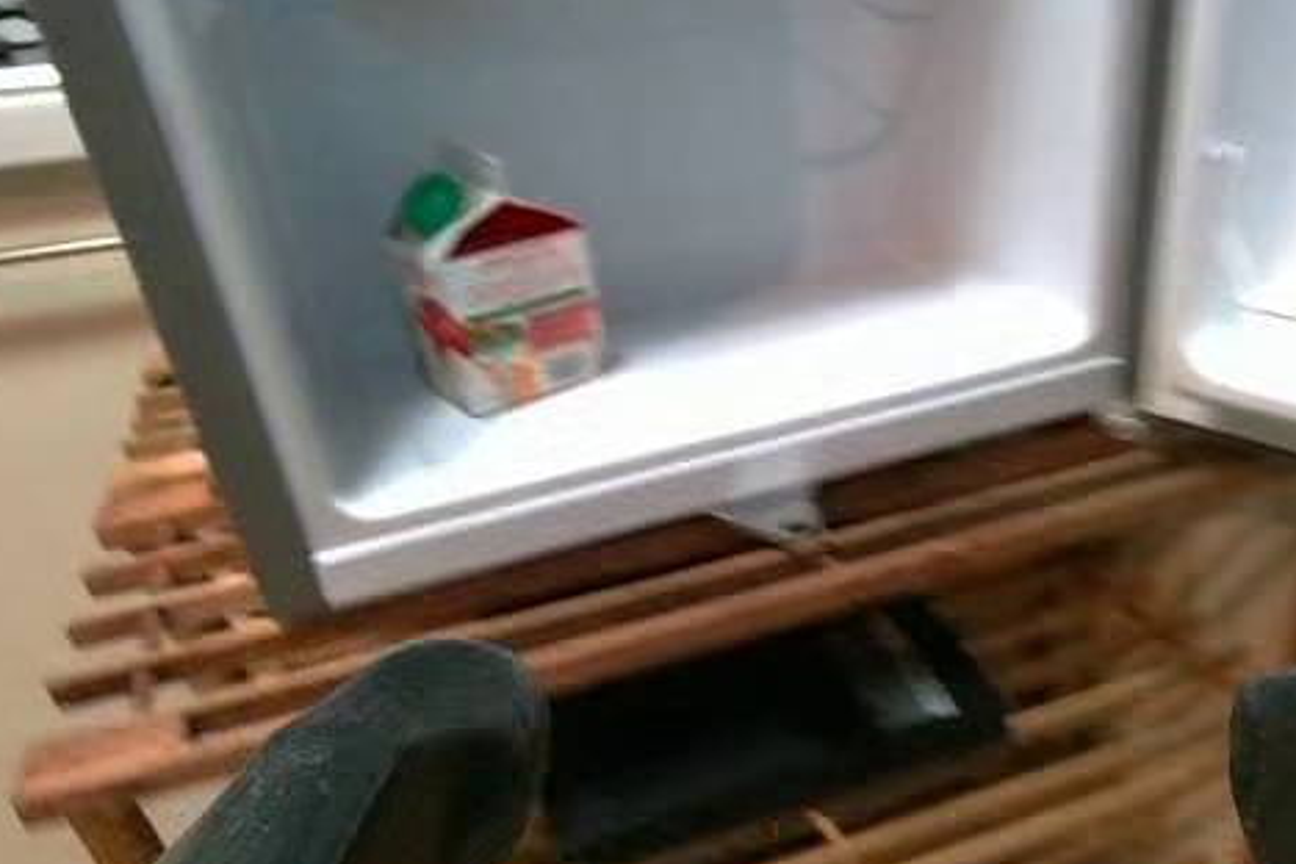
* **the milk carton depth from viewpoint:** 48 cm
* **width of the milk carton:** 8 cm
